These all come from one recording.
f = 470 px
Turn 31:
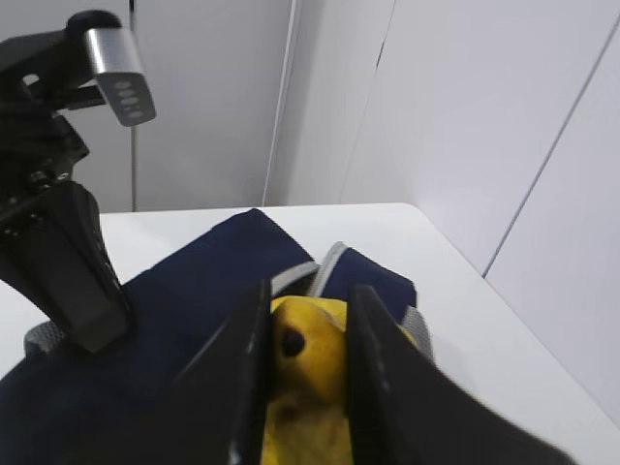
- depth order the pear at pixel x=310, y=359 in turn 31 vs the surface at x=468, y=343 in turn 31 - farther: surface at x=468, y=343 in turn 31
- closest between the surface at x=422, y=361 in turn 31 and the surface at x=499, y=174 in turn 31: surface at x=422, y=361 in turn 31
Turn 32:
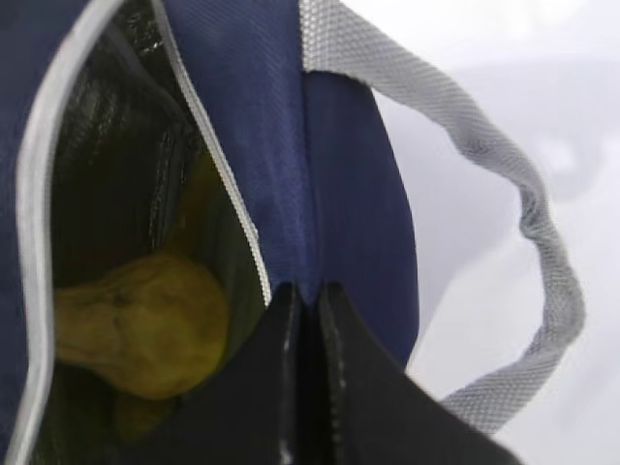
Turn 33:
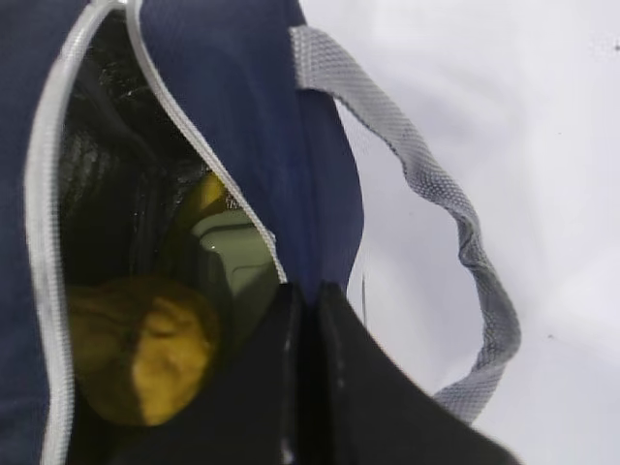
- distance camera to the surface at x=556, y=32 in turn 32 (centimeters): 31.2
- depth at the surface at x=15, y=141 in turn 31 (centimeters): 20.9
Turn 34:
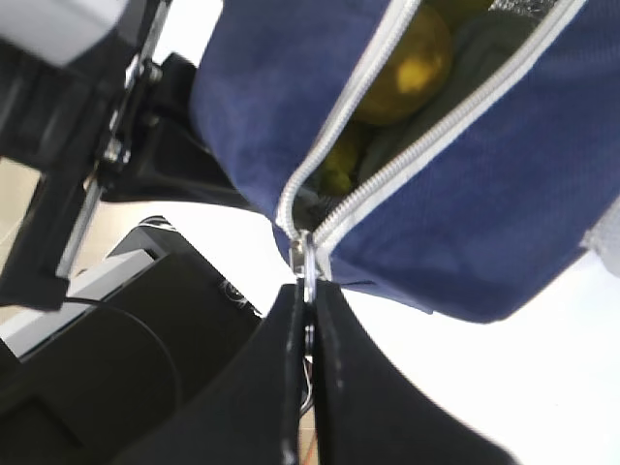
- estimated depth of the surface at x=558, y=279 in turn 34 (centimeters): 33.5
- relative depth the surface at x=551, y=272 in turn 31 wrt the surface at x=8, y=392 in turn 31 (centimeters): 33.1
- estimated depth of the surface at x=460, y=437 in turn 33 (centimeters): 6.1
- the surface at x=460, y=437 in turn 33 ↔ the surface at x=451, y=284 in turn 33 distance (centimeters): 25.9
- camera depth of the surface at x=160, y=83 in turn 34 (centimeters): 20.5
